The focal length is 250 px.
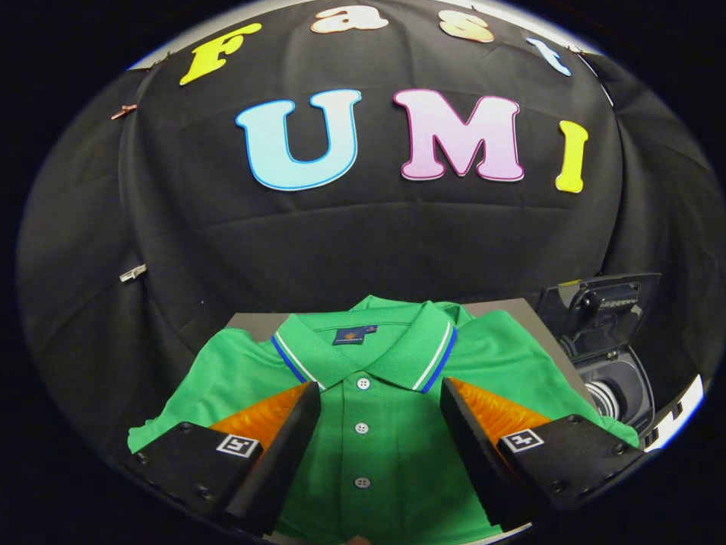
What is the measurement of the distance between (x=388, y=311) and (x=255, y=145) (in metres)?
0.632

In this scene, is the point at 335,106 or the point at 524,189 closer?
the point at 335,106

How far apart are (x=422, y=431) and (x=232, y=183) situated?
0.767 m

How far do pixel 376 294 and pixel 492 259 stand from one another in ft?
1.362

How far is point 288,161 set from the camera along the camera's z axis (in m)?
0.595

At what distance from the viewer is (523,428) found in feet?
0.219

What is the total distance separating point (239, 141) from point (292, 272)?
49.7 centimetres

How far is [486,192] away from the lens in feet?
2.100

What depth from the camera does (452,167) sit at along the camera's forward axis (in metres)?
0.610

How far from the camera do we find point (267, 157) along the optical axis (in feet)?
1.912

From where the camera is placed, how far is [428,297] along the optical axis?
836 mm

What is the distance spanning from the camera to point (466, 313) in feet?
0.777

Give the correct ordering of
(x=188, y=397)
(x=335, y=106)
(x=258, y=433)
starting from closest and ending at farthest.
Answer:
(x=258, y=433) < (x=188, y=397) < (x=335, y=106)

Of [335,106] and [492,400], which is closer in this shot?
[492,400]

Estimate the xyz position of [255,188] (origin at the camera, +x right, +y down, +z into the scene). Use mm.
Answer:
(-311, -276, 630)

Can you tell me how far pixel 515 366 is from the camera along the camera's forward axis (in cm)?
15.4

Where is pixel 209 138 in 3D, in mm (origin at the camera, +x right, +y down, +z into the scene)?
(-460, -456, 521)

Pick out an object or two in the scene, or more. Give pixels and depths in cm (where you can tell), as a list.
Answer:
- grey desk (518, 314)
- green short-sleeved polo shirt (374, 454): 11.3 cm
